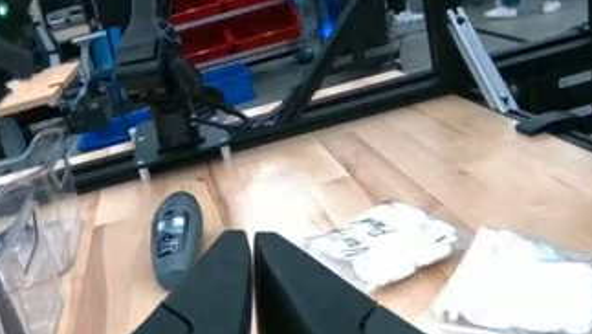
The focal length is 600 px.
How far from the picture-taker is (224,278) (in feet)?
0.274

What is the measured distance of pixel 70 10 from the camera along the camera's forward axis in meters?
3.826

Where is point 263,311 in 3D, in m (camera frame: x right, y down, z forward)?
(-0.006, 0.023, 0.096)

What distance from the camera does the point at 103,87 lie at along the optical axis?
245.7cm

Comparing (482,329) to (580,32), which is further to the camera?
(580,32)

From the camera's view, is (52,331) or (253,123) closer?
(52,331)

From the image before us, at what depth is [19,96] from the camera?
1950mm

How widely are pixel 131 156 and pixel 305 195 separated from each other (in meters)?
0.304

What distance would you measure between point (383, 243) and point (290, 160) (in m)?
0.264

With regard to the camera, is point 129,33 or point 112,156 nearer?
point 129,33

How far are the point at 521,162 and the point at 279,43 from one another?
10.632 ft

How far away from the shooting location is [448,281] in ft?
1.329

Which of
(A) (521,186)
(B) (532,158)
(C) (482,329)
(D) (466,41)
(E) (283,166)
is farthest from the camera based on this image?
(D) (466,41)

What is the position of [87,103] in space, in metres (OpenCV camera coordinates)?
(-0.834, -0.253, 2.268)

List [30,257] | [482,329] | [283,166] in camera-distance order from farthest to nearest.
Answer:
[283,166], [30,257], [482,329]

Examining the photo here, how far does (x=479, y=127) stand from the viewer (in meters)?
0.683

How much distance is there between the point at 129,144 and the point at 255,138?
0.662 feet

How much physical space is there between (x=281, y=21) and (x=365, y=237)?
3364 mm

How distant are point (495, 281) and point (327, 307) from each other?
335 millimetres

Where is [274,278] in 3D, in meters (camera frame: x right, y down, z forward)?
(-0.004, 0.016, 0.088)

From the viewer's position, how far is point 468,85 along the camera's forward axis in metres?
0.788

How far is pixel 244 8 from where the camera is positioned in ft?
11.597

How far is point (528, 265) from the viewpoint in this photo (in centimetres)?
38.7
